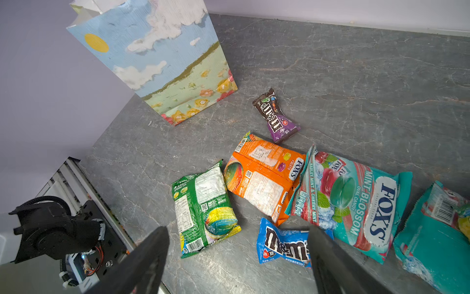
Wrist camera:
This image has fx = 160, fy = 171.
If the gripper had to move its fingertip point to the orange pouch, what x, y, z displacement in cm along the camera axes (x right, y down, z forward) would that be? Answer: (5.1, -0.5, 21.6)
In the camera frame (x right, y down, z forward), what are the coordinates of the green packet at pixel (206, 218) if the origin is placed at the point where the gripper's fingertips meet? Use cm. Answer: (-5.6, 8.1, 21.2)
